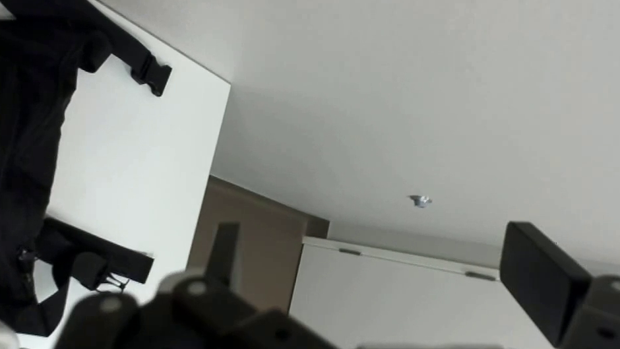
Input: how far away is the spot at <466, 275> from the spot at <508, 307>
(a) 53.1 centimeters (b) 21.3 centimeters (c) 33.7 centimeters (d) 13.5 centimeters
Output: b
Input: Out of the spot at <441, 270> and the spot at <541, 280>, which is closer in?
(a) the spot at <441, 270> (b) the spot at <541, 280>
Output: b
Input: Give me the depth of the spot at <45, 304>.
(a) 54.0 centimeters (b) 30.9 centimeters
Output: a
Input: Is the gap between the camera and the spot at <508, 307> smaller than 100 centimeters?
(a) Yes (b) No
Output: b
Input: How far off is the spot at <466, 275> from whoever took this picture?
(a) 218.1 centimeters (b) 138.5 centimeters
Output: a
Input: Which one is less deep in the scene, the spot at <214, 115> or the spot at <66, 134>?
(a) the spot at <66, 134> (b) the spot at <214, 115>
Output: a
